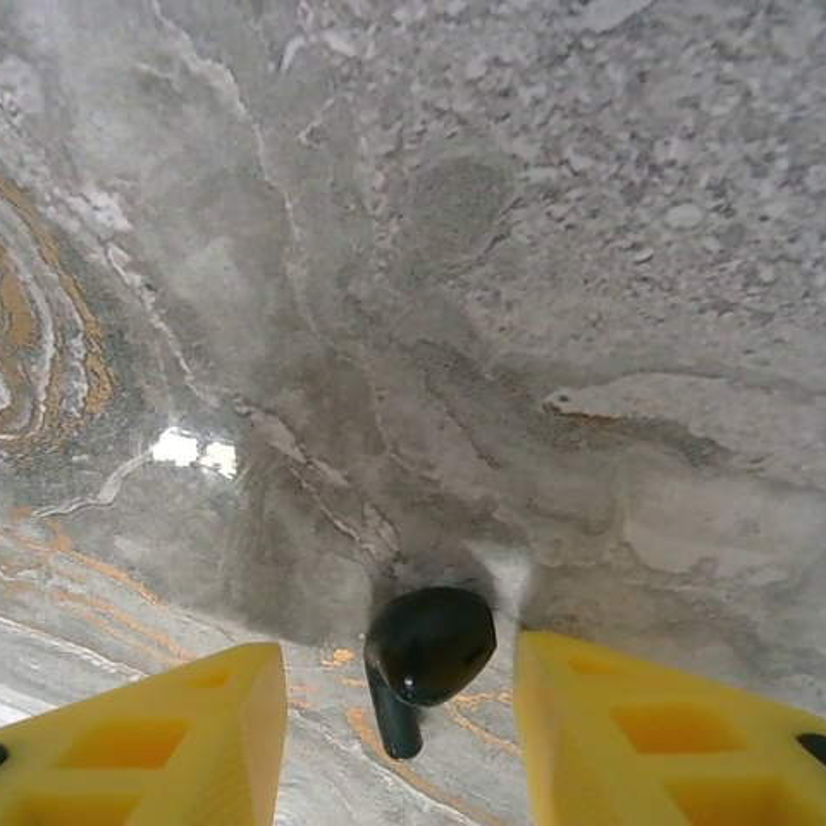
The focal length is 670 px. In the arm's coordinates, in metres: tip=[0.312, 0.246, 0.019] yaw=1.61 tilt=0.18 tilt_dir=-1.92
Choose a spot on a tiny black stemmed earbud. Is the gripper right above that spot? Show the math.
Tiny black stemmed earbud: at (432, 637)
Going straight down, the gripper lands at: (399, 667)
Error right in the image: about 0.005 m
Error up in the image: about 0.010 m
Image right, in the arm's axes = (cos(yaw), sin(yaw)) = (cos(1.61), sin(1.61)) = (-0.039, 0.999)
Image up, in the arm's axes = (-sin(yaw), cos(yaw)) = (-0.999, -0.039)
Move = error right * image right + error up * image up = 0.005 * (-0.039, 0.999) + 0.010 * (-0.999, -0.039) = (-0.010, 0.005) m
New position = tip + move = (0.312, 0.246) + (-0.010, 0.005) = (0.302, 0.251) m
Length of the move = sqrt((-0.010)^2 + 0.005^2) = 0.011 m
Lined up (within 0.02 m)? 0.011 < 0.02, so yes
